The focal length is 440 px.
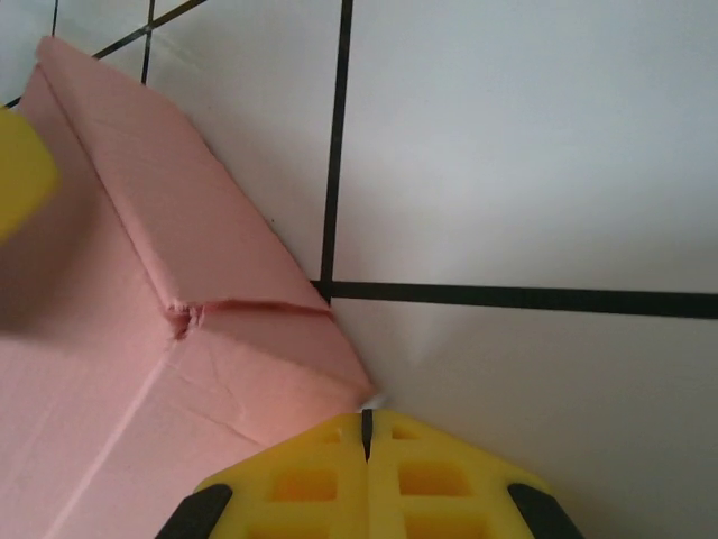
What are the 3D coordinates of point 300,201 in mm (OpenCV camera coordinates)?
(-15, -19, 117)

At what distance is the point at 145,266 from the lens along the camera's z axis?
0.078m

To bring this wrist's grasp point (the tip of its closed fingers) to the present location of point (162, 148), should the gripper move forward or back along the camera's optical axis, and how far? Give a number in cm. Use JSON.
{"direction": "forward", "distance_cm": 2.2}

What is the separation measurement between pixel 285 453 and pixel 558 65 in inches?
3.35

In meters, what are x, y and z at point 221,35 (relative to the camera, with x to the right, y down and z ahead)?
(-0.045, -0.079, 0.145)

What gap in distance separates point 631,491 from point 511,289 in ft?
0.123

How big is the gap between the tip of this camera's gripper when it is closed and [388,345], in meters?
0.020

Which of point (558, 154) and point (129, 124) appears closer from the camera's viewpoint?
point (558, 154)

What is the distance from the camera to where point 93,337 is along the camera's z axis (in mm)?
85

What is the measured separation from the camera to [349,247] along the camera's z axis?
4.19 inches

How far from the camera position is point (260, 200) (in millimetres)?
126

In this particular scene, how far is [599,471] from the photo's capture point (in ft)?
0.238

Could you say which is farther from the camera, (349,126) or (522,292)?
(349,126)

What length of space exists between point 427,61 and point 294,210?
0.049 m

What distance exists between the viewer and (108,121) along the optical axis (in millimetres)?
105

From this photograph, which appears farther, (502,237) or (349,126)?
(349,126)

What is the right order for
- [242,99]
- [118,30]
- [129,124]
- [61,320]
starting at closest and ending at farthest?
[61,320]
[129,124]
[242,99]
[118,30]

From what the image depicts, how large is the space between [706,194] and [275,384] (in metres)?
0.079

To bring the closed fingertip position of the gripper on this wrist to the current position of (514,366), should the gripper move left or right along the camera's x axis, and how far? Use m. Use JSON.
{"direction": "right", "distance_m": 0.027}

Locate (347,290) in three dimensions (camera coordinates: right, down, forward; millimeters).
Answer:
(-3, 4, 105)

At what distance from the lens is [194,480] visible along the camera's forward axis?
0.091m

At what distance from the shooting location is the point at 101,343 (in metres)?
0.084

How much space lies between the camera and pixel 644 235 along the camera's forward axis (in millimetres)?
72

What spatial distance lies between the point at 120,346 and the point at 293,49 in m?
0.092

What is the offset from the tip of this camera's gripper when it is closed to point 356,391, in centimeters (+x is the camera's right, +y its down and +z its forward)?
(-0.3, -0.9, 0.1)

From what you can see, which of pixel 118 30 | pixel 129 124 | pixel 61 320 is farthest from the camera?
pixel 118 30

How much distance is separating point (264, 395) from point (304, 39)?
3.79 inches
